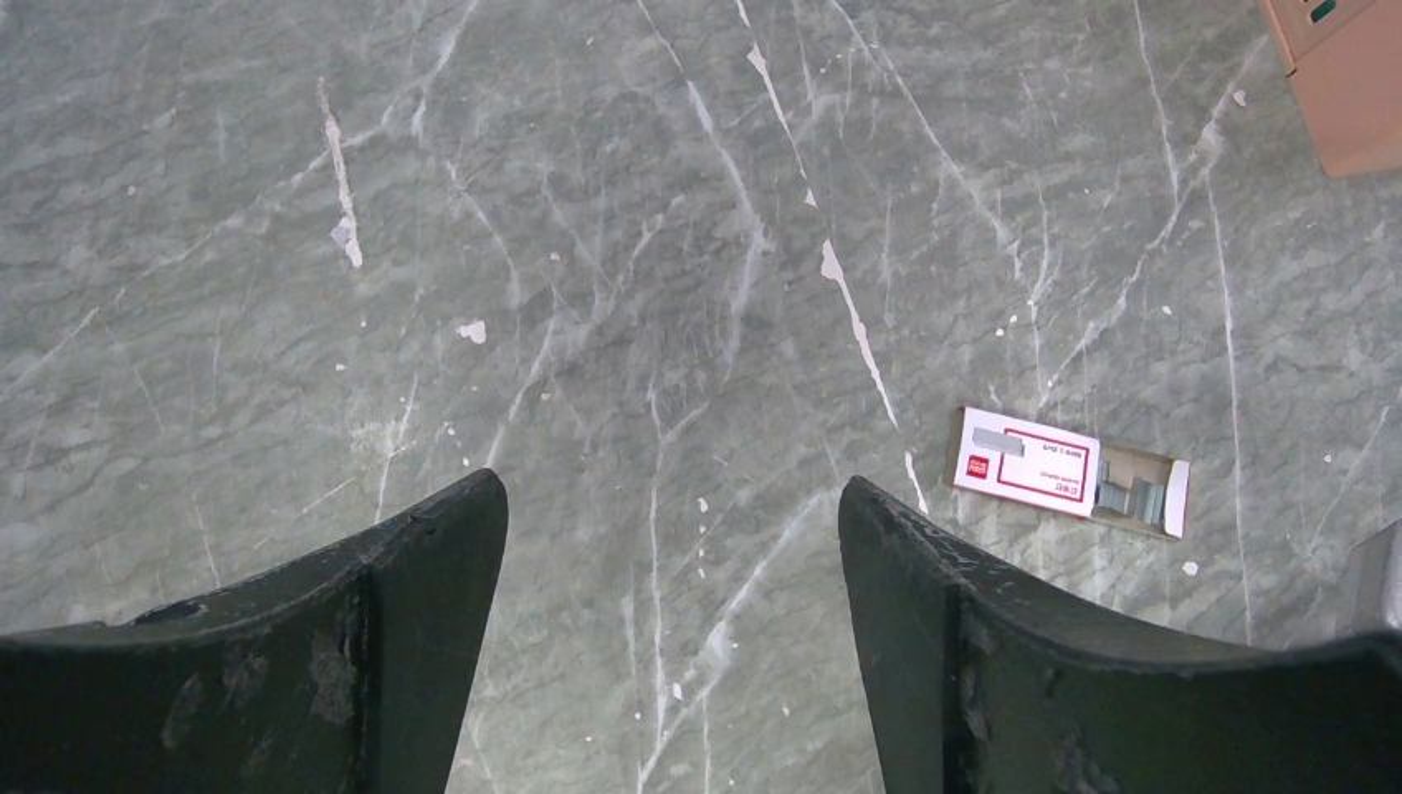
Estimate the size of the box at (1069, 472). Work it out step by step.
Real size ≈ 11.8 cm
Edge pixels: (953, 444), (1186, 501)
Size in pixels = √((1186 − 953)² + (501 − 444)²) = 240 px
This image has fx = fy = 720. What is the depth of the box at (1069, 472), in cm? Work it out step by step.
Depth = focal length × real size ÷ size in pixels = 720 × 11.8 ÷ 240 = 35.4 cm
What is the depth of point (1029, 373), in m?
0.36
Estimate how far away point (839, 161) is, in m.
0.37
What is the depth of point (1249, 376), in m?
0.36
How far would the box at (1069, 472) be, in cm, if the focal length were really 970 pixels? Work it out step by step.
Depth = focal length × real size ÷ size in pixels = 970 × 11.8 ÷ 240 = 47.7 cm
